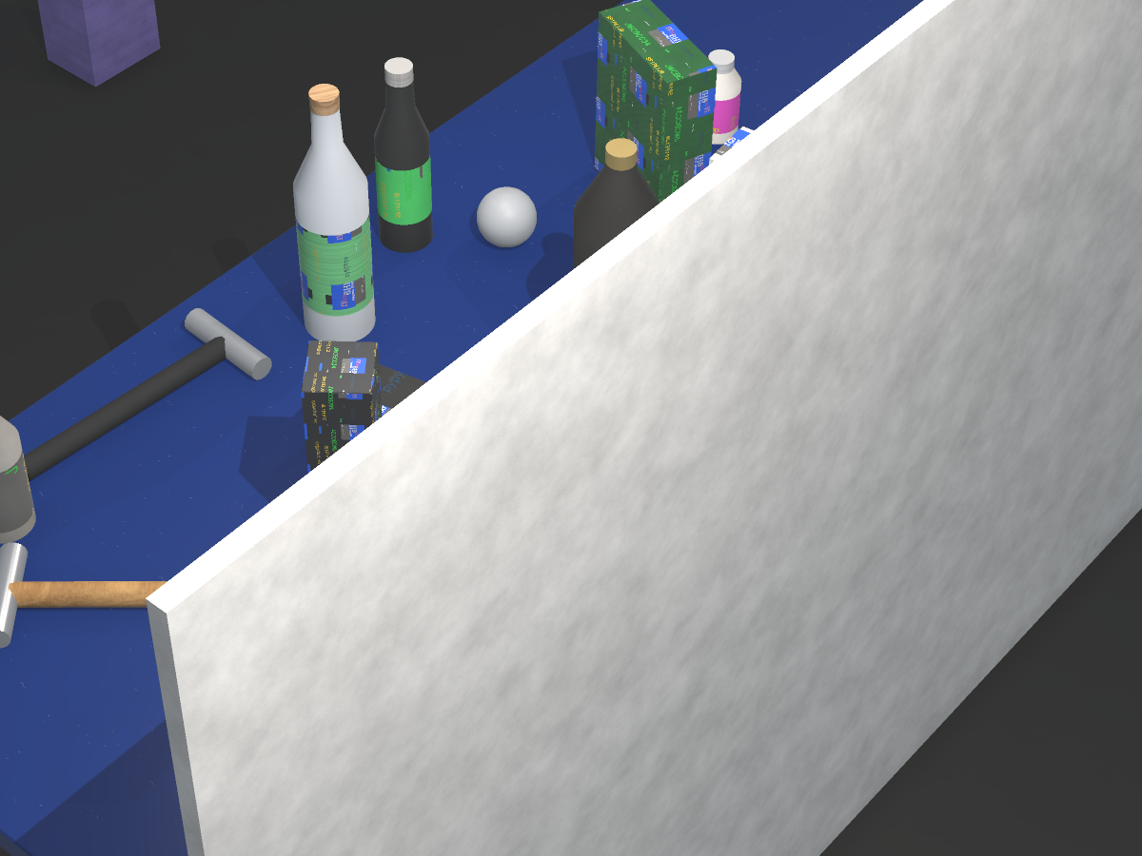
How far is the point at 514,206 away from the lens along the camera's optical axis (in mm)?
2605

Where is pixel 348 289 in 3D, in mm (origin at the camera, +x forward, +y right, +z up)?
(2483, -232, 144)

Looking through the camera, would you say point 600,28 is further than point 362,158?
No

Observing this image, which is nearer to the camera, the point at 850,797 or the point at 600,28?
the point at 600,28

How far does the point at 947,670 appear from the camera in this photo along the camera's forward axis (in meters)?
3.034

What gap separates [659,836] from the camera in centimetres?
249.7

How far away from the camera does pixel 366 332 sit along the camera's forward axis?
2.541 m

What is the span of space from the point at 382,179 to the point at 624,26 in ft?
1.022

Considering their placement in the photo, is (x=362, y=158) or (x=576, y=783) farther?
(x=362, y=158)

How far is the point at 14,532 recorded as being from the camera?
7.596 ft

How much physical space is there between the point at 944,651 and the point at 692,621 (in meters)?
0.784

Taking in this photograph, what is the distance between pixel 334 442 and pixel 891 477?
2.125ft

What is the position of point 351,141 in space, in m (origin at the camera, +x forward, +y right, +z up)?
(3.998, -0.368, 0.481)

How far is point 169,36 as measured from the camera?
4.205 m

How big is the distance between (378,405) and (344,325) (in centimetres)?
28.8

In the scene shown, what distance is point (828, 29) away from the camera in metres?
2.959

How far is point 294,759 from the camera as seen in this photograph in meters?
1.803
